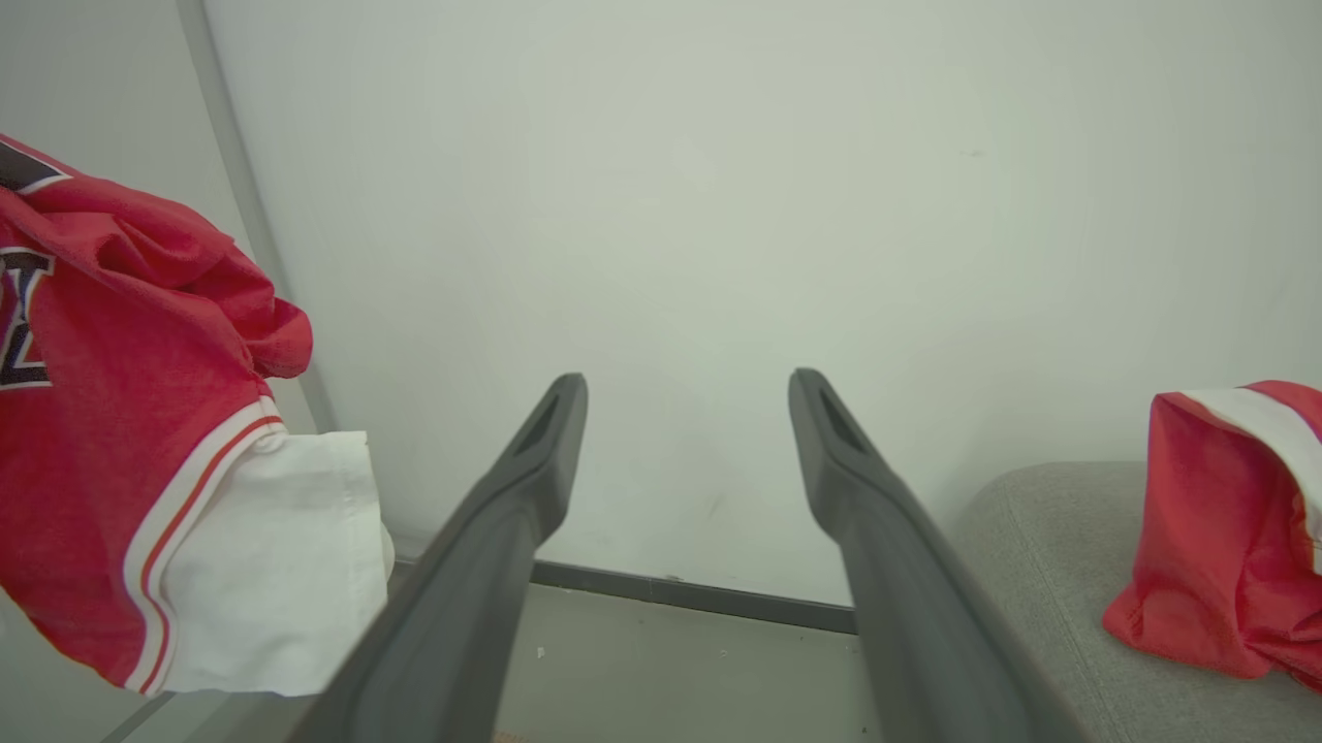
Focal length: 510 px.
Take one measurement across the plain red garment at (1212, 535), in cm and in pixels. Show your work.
Real size ≈ 14.7 cm
Edge pixels: (1212, 391), (1212, 668)
Apparent size = 668 - 391 = 277 px
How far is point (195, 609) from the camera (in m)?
0.211
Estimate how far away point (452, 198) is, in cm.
58.3
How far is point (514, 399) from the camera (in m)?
0.673
